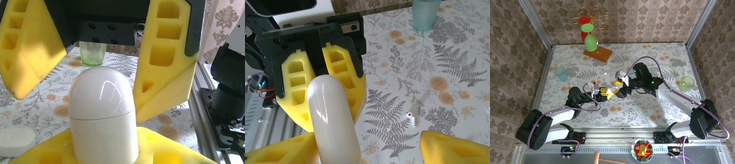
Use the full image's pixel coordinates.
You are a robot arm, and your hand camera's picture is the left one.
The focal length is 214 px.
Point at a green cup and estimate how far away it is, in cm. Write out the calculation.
Pixel: (92, 53)
Opposite edges: (80, 53), (104, 55)
Size in the image = √((104 - 80)² + (55 - 53)²) = 24 px
True size ≈ 7.0 cm
Distance from the camera = focal length × true size / size in the image = 214 × 7.0 / 24 = 62.4 cm
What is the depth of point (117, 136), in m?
0.061
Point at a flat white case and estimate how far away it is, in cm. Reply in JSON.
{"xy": [15, 141], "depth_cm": 30.7}
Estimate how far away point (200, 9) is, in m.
0.095
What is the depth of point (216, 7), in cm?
66.0
